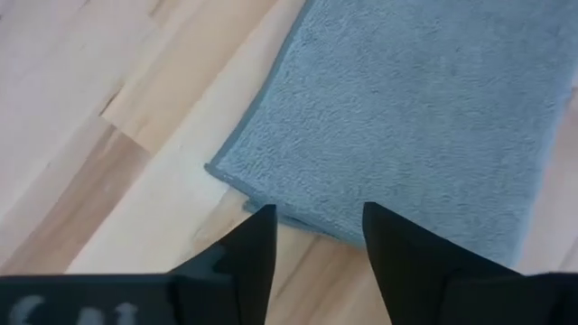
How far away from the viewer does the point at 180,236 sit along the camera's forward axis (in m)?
0.156

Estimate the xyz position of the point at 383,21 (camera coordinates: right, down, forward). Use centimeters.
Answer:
(5.4, -8.5, 17.0)

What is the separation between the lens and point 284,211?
158 millimetres

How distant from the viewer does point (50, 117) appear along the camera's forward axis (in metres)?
0.159

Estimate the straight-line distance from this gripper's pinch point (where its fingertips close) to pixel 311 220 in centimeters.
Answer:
5.0

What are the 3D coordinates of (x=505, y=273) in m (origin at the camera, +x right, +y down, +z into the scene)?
(0.042, 0.021, 0.058)

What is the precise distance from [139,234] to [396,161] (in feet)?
0.477

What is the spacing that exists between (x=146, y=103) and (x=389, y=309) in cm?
15.4

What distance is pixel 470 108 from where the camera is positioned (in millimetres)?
167

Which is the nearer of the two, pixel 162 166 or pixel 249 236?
pixel 249 236

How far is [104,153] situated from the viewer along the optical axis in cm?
15.9

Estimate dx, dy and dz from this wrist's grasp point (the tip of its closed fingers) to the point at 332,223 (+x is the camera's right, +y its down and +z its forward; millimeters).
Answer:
(12, 12, 49)

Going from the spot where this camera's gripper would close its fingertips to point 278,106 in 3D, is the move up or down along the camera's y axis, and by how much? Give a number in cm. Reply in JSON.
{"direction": "up", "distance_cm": 5.2}

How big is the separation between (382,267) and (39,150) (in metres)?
0.183

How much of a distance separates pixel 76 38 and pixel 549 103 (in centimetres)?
27.5

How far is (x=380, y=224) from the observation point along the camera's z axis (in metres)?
0.088

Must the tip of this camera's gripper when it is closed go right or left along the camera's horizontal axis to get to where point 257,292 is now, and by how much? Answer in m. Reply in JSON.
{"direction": "left", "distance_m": 0.019}

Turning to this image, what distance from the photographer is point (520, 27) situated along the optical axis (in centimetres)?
17.2

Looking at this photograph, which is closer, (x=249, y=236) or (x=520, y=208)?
(x=249, y=236)

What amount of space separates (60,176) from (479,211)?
0.230 meters

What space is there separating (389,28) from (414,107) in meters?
0.049

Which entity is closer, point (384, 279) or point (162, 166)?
point (384, 279)

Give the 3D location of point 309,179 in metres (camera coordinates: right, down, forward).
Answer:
(0.010, 0.007, 0.161)

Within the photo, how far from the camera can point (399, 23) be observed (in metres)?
0.171

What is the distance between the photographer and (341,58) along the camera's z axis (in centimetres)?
16.8
